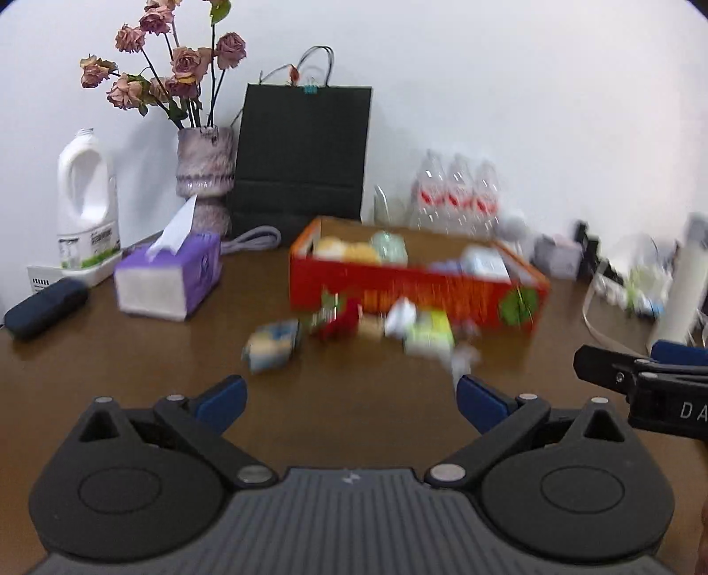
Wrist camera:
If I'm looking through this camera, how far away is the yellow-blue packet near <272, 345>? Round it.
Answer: 11 inches
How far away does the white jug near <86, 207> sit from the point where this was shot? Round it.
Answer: 15 inches
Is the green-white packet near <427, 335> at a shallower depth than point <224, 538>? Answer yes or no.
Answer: no
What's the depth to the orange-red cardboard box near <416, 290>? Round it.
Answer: 15 inches
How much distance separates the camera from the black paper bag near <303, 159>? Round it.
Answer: 23 inches
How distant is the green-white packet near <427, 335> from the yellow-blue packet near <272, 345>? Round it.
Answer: 6 inches
